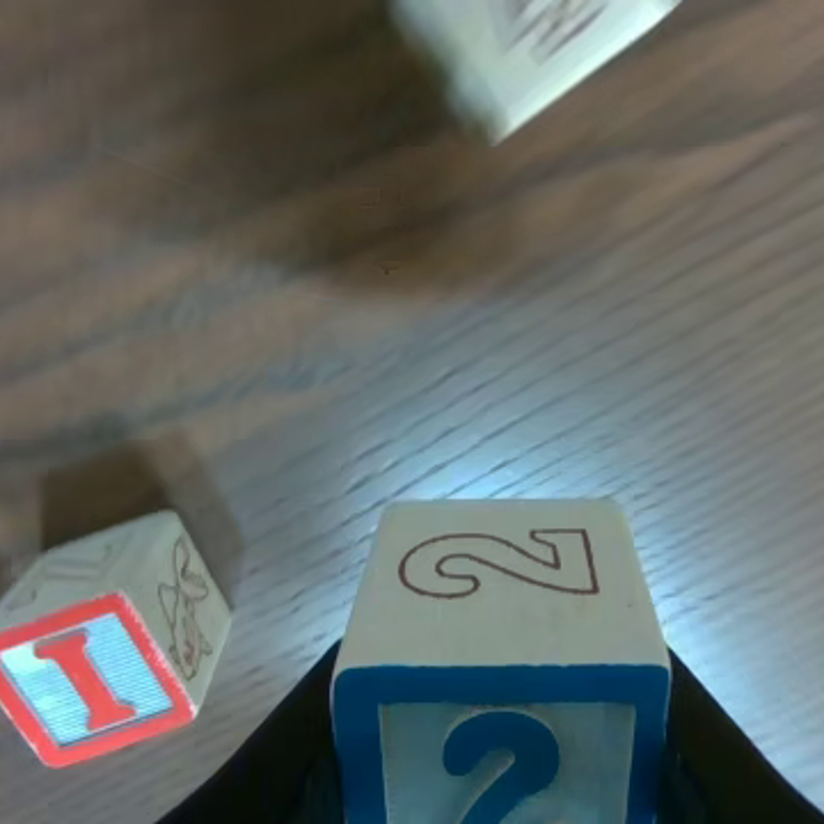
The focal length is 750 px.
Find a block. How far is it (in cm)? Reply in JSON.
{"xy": [500, 690], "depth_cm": 6.6}
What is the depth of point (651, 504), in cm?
16.5
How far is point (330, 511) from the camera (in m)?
0.157
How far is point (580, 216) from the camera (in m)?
0.142
